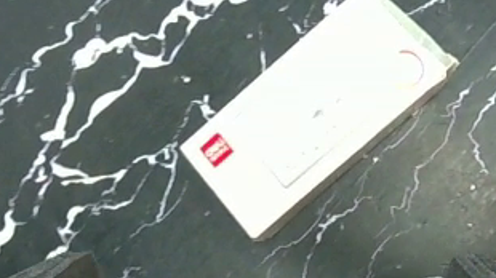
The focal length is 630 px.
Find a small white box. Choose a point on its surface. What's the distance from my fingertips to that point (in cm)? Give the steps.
Where the fingertips would meet: at (266, 265), depth ≈ 14.9 cm
Small white box: at (343, 85), depth ≈ 27.5 cm
Forward = object depth − fingertip depth = 27.5 − 14.9 = 12.6 cm
Right of the fingertips ≈ 2.7 cm
Down from the fingertips ≈ -6.4 cm
Straight-line distance = √(forward² + right² + down²) = √(12.6² + 2.7² + (-6.4)²) = 14.4 cm
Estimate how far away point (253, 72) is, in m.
0.32
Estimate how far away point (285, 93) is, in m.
0.28
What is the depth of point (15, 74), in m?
0.34
